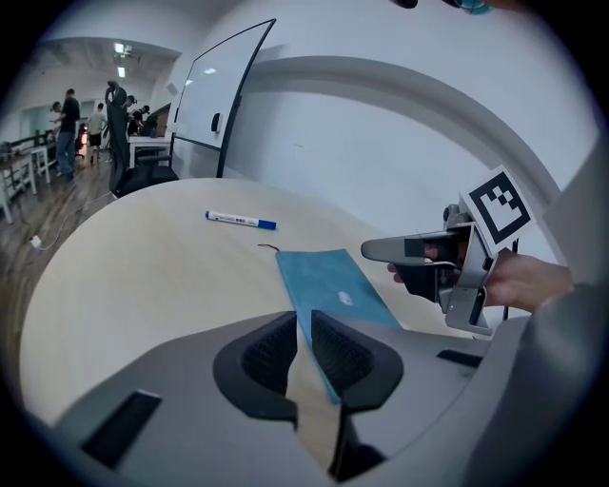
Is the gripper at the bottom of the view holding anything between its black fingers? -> No, nothing is gripped
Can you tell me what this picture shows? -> A wrist-style camera view shows a gripper over a light wooden table with a blue notebook and a marker, while a hand works a second gripper at the right and people stand in the room behind.
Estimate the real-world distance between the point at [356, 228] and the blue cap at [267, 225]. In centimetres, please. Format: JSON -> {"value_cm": 38.7}
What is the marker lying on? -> The light wooden table
